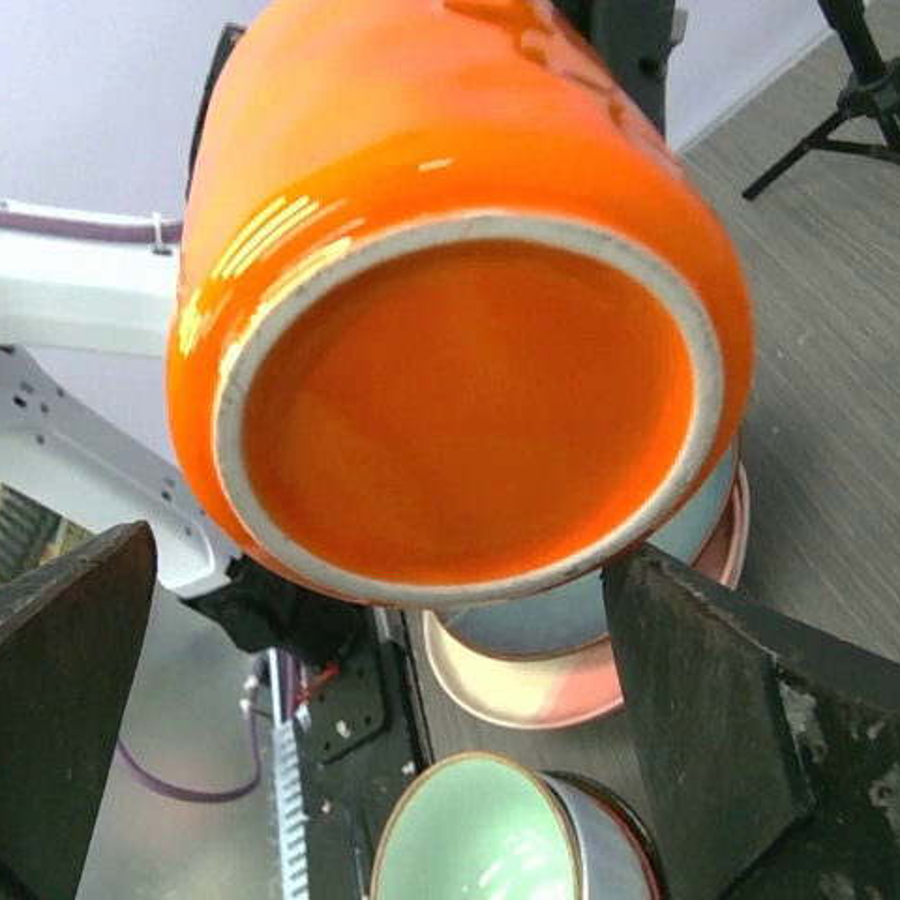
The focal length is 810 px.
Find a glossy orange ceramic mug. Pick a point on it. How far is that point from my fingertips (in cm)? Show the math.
Where the fingertips would meet: pixel (373, 544), depth ≈ 14.9 cm
Glossy orange ceramic mug: pixel (460, 355), depth ≈ 10.4 cm
Forward = object depth - fingertip depth = 10.4 - 14.9 = -4.5 cm
Right of the fingertips ≈ 1.2 cm
Down from the fingertips ≈ -2.9 cm
Straight-line distance = sqrt(forward^2 + right^2 + down^2) = sqrt((-4.5)^2 + 1.2^2 + (-2.9)^2) = 5.5 cm
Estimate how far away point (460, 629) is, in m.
0.466
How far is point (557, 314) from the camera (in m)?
0.102
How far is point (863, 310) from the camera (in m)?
0.480
